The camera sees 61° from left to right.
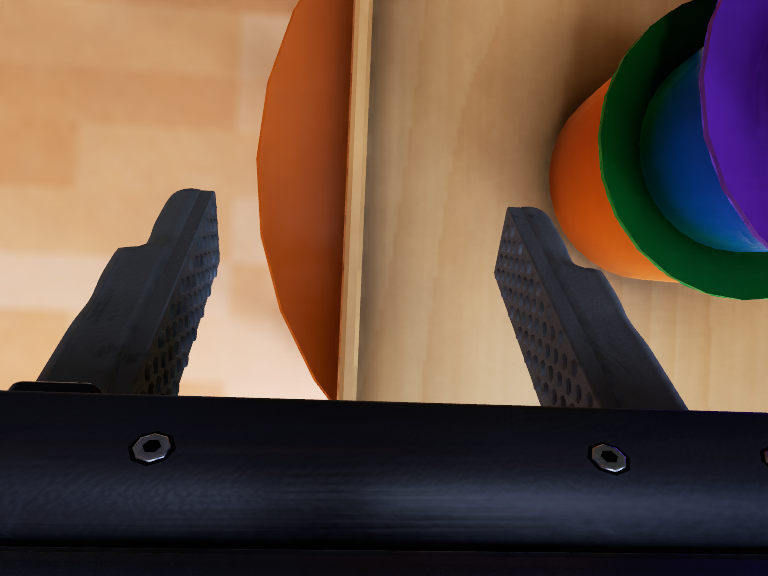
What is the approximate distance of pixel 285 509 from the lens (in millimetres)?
64

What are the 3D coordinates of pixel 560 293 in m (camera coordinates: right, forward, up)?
(0.035, 0.128, -0.001)

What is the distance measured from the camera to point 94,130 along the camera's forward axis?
0.66m

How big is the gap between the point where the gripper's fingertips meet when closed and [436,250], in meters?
0.10

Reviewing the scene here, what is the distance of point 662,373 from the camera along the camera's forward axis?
0.11 metres

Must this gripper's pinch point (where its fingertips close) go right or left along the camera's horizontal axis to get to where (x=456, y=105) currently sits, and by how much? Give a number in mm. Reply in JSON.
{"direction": "right", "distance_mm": 34}

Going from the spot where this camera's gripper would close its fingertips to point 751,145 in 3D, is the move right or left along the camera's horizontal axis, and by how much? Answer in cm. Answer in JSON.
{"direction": "right", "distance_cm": 8.8}

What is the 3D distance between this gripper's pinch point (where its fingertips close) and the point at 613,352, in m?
0.07

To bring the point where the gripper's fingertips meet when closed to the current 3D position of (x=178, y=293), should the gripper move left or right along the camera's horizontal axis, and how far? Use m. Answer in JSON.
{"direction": "left", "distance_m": 0.033}

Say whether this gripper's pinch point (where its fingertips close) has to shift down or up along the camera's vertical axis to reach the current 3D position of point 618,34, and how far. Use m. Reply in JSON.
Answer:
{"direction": "up", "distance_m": 0.088}

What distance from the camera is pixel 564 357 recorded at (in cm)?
11.6

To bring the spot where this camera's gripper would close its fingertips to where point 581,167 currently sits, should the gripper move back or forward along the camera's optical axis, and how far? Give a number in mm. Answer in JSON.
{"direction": "forward", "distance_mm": 57}

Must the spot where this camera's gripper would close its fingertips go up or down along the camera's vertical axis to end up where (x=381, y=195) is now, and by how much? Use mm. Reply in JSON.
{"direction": "up", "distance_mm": 22}

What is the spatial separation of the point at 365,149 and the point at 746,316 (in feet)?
0.56

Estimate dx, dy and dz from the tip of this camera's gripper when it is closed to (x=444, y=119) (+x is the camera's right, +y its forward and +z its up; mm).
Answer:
(29, 91, 52)

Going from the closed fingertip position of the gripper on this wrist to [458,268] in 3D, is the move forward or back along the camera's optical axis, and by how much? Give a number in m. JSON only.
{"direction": "forward", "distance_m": 0.092}

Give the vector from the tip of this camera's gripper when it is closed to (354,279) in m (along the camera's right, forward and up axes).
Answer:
(-0.004, 0.060, -0.011)

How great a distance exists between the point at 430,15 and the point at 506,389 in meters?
0.15

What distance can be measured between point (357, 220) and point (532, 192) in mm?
78

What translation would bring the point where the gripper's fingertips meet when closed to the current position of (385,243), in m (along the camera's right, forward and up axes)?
(0.006, 0.090, 0.004)
